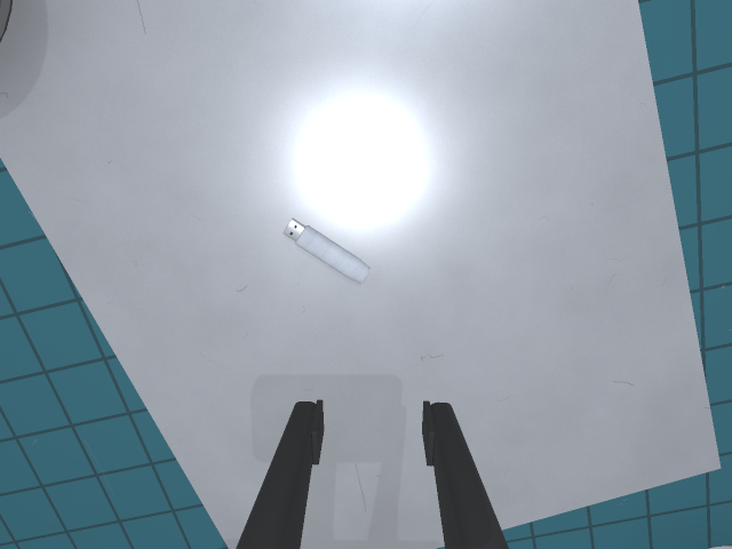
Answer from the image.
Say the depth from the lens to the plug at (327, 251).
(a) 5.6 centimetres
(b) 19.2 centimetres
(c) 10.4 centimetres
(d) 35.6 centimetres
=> (b) 19.2 centimetres
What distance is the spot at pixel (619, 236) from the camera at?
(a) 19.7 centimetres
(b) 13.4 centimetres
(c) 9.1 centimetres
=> (a) 19.7 centimetres
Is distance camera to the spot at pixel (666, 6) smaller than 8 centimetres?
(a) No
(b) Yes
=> (a) No
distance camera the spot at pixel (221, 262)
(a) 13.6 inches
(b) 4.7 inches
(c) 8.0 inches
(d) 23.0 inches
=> (c) 8.0 inches
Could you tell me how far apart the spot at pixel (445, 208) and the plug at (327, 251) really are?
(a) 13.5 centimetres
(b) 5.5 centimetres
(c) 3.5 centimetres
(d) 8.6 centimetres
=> (b) 5.5 centimetres
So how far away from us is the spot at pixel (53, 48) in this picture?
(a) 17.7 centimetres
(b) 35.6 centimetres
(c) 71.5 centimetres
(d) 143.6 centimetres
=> (a) 17.7 centimetres
